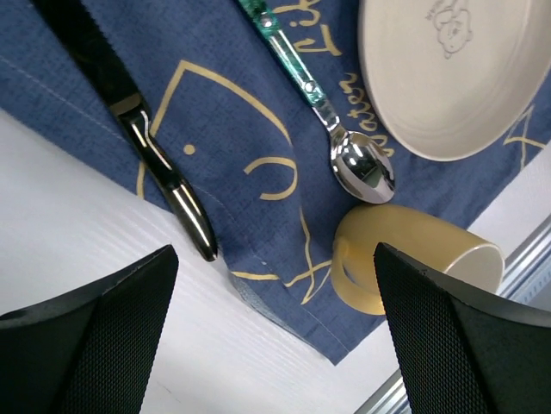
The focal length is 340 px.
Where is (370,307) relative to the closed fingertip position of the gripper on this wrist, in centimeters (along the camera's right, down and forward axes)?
(5.6, 4.0, 4.8)

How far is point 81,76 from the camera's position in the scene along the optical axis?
16.4cm

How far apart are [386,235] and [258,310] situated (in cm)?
11.6

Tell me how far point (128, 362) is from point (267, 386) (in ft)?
0.841

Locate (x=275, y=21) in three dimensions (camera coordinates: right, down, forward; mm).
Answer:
(-2, -107, 191)

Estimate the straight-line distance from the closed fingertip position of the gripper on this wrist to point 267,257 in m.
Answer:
0.076

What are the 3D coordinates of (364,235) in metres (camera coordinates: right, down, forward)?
(0.064, 0.019, 0.250)

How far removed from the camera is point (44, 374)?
0.065 meters

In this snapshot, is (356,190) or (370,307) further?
(356,190)

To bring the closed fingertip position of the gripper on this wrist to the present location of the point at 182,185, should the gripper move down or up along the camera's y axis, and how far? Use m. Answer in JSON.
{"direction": "up", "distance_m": 0.032}

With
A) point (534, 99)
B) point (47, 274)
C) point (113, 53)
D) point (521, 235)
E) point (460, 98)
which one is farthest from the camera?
point (521, 235)

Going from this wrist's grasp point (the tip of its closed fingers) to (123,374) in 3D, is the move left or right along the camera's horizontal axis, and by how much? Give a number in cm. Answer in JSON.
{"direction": "left", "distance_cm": 4.4}

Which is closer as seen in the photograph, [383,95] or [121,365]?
[121,365]

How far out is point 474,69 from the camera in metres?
0.279

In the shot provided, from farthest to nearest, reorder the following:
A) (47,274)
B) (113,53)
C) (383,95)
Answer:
(383,95), (47,274), (113,53)

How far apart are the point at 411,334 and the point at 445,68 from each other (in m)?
0.236

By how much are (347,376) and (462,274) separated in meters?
0.204

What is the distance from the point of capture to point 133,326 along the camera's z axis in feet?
0.341

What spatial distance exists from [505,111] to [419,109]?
0.295 ft

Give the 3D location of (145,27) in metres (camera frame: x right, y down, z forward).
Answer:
(-0.065, -0.089, 0.164)

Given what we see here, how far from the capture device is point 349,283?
204mm

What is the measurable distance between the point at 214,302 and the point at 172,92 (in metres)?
0.154

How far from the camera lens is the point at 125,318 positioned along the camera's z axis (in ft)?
0.324

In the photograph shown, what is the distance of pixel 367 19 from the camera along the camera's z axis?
0.199 meters

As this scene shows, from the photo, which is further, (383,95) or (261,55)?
(383,95)

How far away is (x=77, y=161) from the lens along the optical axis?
0.589 feet

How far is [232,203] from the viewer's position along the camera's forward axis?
8.66 inches
